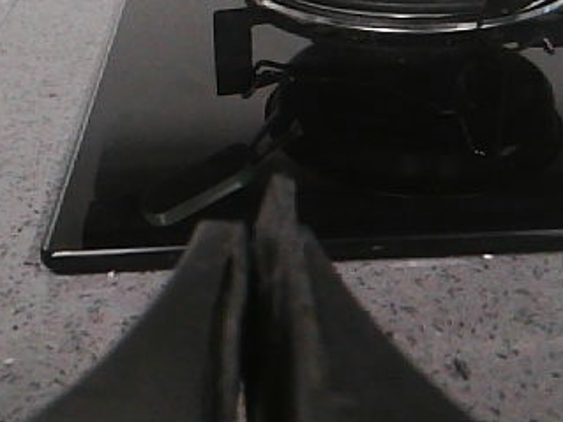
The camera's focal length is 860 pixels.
I need the actual distance from the point at x=269, y=301 to the point at x=482, y=331, not the on-screen one.
I'd say 13.2 cm.

I need the actual distance from the point at x=75, y=324 to the point at x=512, y=392, not the on-screen one.
I'd say 10.9 cm.

I need the actual distance from the point at x=336, y=55 to the point at x=299, y=0, not the on-screen one.
I'd say 4.6 cm.

Out of the point at x=269, y=301 and the point at x=336, y=55, which is closer in?
The nearer one is the point at x=269, y=301.

